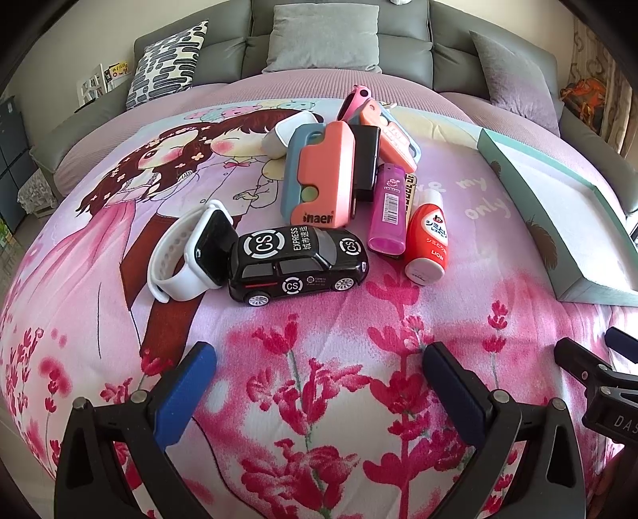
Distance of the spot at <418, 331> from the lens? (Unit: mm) approx. 111 millimetres
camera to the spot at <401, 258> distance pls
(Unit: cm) approx. 13.7 centimetres
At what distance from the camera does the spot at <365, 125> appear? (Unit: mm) approx. 146 millimetres
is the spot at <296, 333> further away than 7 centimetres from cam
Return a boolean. true
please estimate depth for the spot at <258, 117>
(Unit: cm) approx. 27.1 centimetres
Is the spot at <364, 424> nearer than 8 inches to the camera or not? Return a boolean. true
